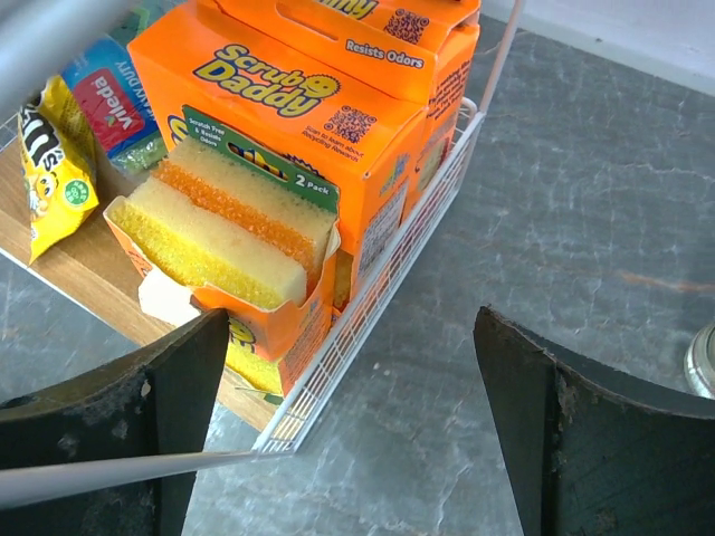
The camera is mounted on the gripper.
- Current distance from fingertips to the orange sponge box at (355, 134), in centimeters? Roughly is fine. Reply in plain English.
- The gap between the jaw tips and the orange sponge box at (355, 134) is about 6 cm.
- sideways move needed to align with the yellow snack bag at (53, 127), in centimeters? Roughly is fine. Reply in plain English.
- The left/right gap between the gripper fingers and the yellow snack bag measures 19 cm to the left.
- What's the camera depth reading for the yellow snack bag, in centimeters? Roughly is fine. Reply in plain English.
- From the viewpoint of this photo, the yellow snack bag is 27 cm away.
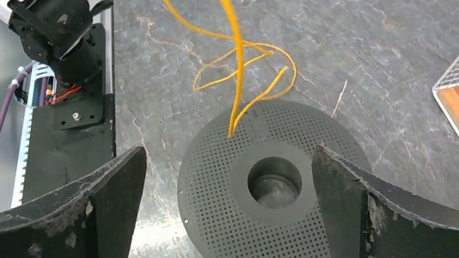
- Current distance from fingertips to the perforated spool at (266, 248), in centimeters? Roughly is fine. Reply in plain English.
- The gap between the jaw tips and the perforated spool is about 20 cm.
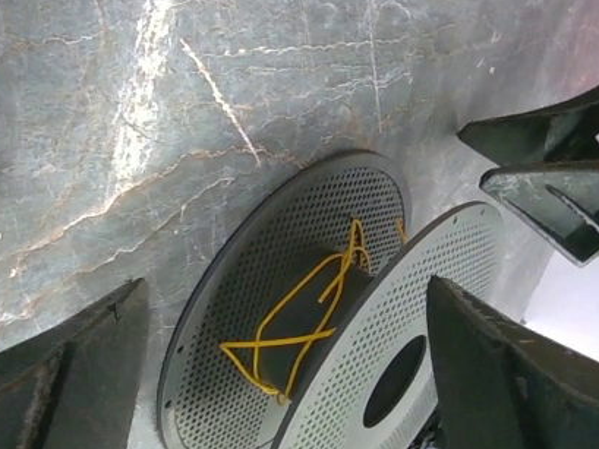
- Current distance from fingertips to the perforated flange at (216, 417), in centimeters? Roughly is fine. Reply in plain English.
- The gap between the jaw tips and the perforated flange at (216, 417) is about 17 cm.
